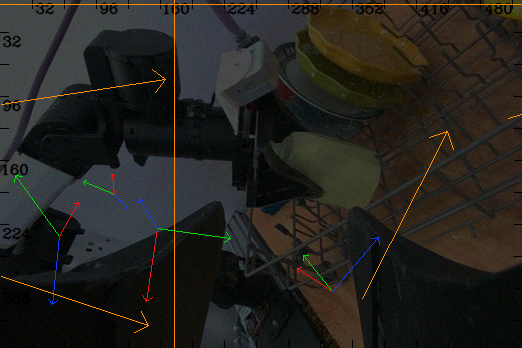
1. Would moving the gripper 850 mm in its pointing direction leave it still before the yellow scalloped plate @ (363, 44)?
nope
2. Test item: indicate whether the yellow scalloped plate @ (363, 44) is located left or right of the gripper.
right
